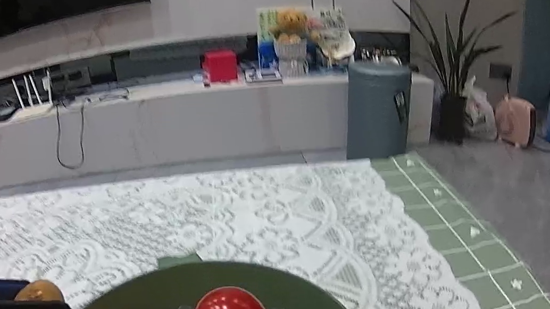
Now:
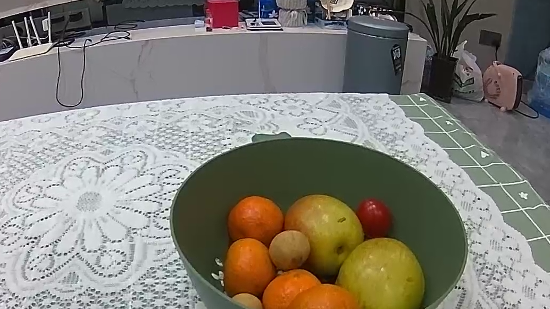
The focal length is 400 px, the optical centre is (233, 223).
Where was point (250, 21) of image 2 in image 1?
[249, 73]
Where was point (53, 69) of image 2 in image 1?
[53, 130]
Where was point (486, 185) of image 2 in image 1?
[470, 276]
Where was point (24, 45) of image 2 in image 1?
[25, 104]
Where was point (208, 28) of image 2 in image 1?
[206, 84]
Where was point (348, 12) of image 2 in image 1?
[350, 57]
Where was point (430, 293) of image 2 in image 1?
out of view
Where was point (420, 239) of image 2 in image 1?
out of view
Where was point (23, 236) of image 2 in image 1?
out of view
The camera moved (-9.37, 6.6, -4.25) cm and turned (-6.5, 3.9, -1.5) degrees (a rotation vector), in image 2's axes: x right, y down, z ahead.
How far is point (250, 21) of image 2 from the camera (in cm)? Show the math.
In image 1: (249, 73)
Lens distortion: too large to triangulate
Depth ~ 161.0 cm
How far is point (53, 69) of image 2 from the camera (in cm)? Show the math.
In image 1: (53, 130)
Lens distortion: too large to triangulate
Depth ~ 148.8 cm
